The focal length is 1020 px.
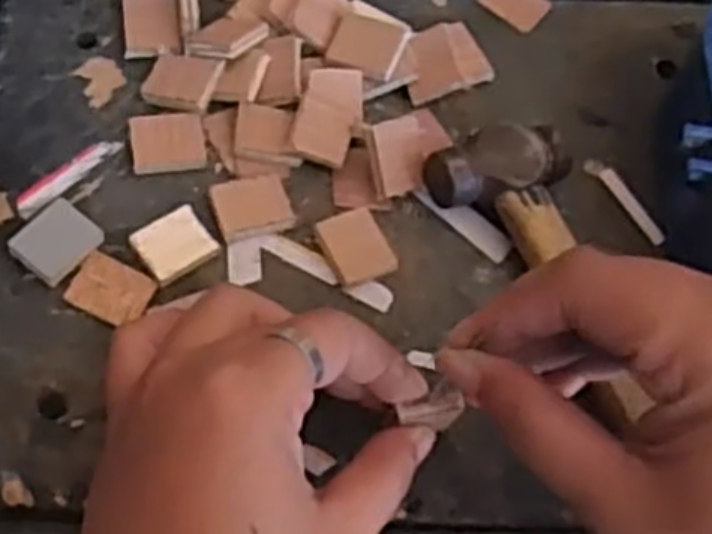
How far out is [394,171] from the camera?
1.142 feet

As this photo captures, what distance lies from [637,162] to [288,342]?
173mm

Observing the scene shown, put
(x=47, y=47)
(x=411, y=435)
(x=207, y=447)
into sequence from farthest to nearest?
(x=47, y=47) → (x=411, y=435) → (x=207, y=447)

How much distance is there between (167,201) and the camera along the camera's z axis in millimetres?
342

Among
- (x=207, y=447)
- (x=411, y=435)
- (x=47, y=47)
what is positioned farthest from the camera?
(x=47, y=47)

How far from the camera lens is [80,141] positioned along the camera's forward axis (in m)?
0.345

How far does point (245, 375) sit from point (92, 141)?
5.43 inches

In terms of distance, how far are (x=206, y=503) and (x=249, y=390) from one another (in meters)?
0.028

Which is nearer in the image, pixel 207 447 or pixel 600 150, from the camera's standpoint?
pixel 207 447

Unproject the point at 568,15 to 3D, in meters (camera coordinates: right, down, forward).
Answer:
(0.079, -0.096, 0.408)

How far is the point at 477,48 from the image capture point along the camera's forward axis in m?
0.384

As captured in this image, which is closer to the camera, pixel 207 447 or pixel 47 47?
pixel 207 447

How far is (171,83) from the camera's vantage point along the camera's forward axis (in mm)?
352

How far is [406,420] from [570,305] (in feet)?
0.246

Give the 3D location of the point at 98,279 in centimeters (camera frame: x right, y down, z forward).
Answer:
(-8.2, 0.4, 31.9)

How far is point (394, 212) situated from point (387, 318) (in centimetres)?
4.1

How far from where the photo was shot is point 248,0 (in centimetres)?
37.6

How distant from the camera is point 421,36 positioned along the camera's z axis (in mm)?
370

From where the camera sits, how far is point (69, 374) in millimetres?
305

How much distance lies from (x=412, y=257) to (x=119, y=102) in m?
0.116

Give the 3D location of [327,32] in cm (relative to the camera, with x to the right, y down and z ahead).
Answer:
(-1.1, -8.4, 36.9)

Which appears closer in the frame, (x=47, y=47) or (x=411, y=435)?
(x=411, y=435)

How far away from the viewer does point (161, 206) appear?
1.119 ft
